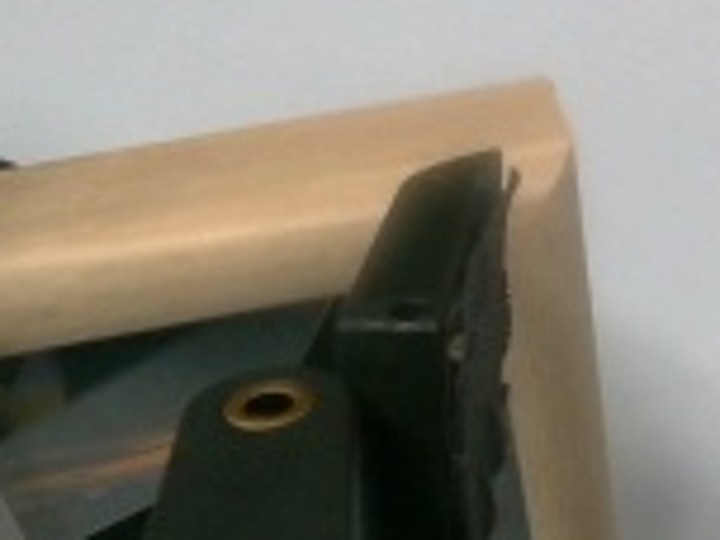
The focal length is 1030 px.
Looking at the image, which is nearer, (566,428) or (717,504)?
(566,428)

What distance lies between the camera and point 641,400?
0.832 ft

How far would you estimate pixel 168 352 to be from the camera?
16.0cm

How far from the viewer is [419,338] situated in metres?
0.072

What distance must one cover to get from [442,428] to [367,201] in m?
0.070

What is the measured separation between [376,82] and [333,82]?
0.051ft

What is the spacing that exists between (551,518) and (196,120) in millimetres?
235

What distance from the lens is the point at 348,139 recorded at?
0.155 metres

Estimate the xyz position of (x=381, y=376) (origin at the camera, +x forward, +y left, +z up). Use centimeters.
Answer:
(7.3, -0.2, -0.7)

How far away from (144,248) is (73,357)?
2.5cm

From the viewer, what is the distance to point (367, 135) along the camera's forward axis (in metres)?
0.156

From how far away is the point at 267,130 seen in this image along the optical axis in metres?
0.164

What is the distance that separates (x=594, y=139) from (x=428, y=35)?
3.49 inches

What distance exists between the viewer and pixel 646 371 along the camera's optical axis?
25.9 cm

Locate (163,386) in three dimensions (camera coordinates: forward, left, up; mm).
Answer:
(164, 28, -17)

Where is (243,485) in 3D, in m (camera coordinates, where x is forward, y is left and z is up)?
(0.065, 0.006, -0.013)

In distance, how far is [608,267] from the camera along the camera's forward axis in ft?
0.938

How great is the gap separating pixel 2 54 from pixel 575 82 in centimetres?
22.2

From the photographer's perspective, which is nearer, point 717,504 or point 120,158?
point 120,158

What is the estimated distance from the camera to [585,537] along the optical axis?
0.177 meters
